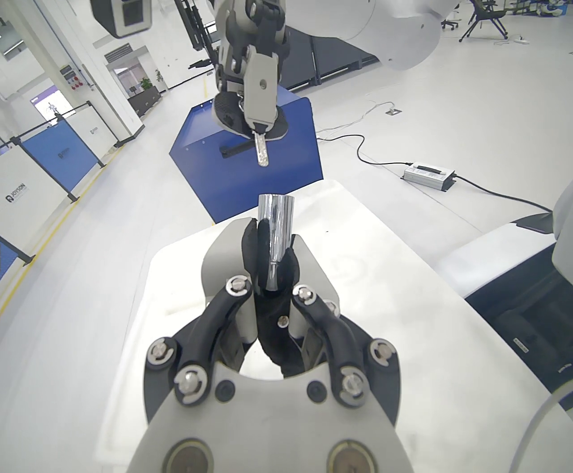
Determine whether the bright metal cylinder near column 275, row 219 is positioned at a distance of less than 7 cm from the camera. True or false? False.
Is the lock near column 271, row 320 in excess of 20 cm from the lens? True or false? False.
Is the point at column 148, row 134 nearer the camera than the point at column 119, row 200 is? True or false? False.
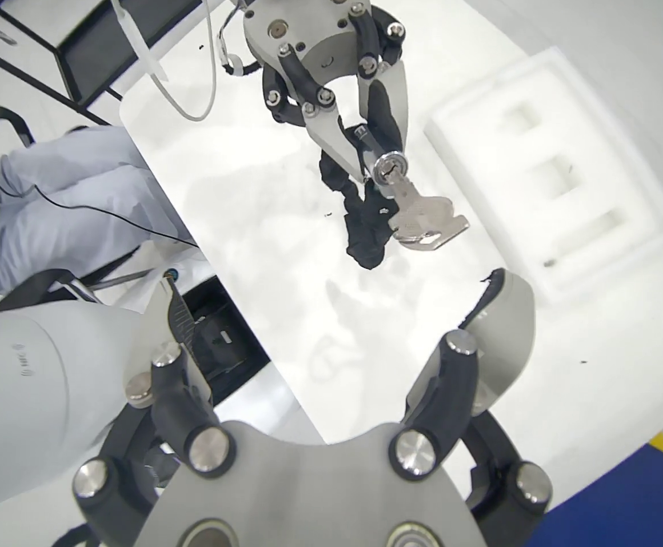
Determine whether the white foam tray near column 566, row 183 is positioned at a distance of less than 20 cm from the camera. True or false? False.
Is the point at column 556, row 135 in excess of 17 cm from the lens? True or false? True.
Is the point at column 582, row 202 nearer the camera than the point at column 190, row 458 is? True or false? False.
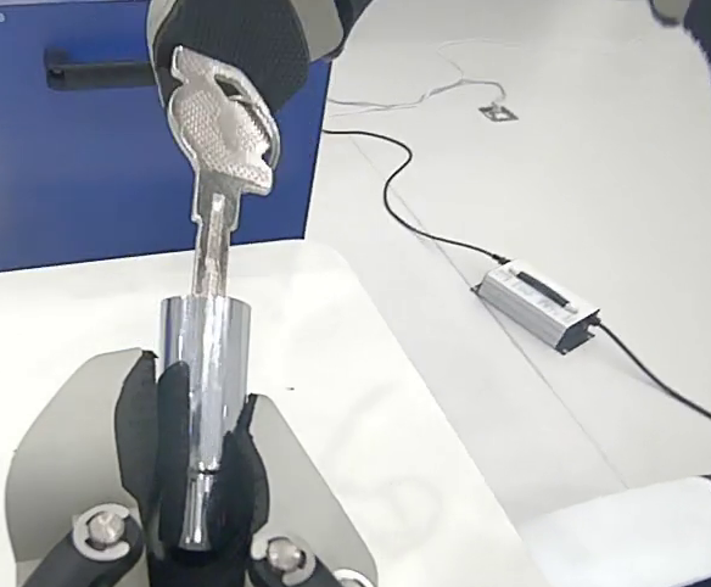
Determine whether the lock near column 201, row 389 is positioned at a distance of less than 7 cm from the camera. True or false? False.
Is the key near column 222, row 132 in excess of 30 cm from the lens? True or false? False.
Is the point at column 345, row 6 nearer the camera than the point at column 420, row 431 is? True or false? True.
